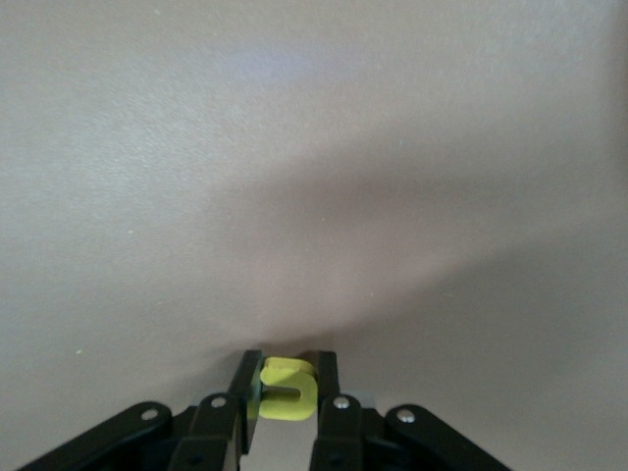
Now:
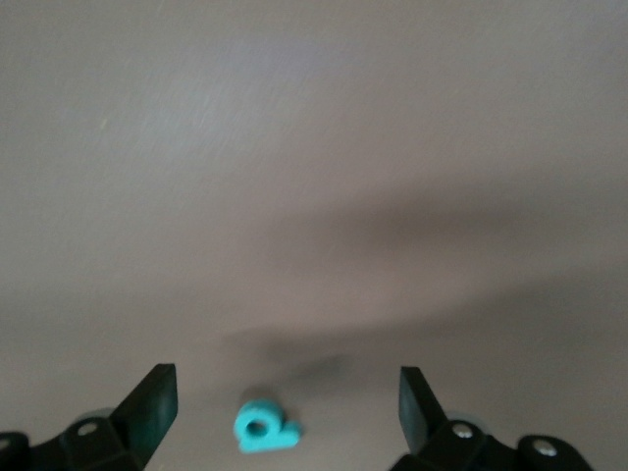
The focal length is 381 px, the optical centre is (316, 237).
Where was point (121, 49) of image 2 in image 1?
[91, 267]
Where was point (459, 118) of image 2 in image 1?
[463, 309]
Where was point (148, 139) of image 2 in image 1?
[132, 354]
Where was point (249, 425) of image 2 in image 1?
out of view
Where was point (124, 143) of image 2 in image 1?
[105, 360]
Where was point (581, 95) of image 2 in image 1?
[584, 278]
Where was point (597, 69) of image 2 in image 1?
[597, 252]
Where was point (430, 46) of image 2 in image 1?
[426, 243]
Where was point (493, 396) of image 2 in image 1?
out of view
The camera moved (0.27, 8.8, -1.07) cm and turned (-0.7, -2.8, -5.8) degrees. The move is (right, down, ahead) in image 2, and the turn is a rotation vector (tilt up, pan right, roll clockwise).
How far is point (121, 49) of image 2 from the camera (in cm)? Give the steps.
Same point in image 1: (91, 267)
Lens distortion: small
Corrected for the turn = (91, 267) rotated by (0.7, 2.8, 5.8) degrees = (114, 240)
Shift in y = 240 - 49 = 191 px
Pixels from centre = 240 - 237 = 3 px
Depth = (focal length * move down - pixels from centre * move ahead) / shift = (381 * 8.8 - 3 * (-1.07)) / 191 = (3352.8 - (-3.21)) / 191 = 3356.01 / 191 = 17.6 cm
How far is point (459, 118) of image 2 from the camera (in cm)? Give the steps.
Same point in image 1: (463, 309)
Lens distortion: small
Corrected for the turn = (463, 309) rotated by (0.7, 2.8, 5.8) degrees = (476, 321)
Shift in y = 321 - 118 = 203 px
Pixels from centre = 321 - 237 = 84 px
Depth = (focal length * move down - pixels from centre * move ahead) / shift = (381 * 8.8 - 84 * (-1.07)) / 203 = (3352.8 - (-89.88)) / 203 = 3442.68 / 203 = 17.0 cm
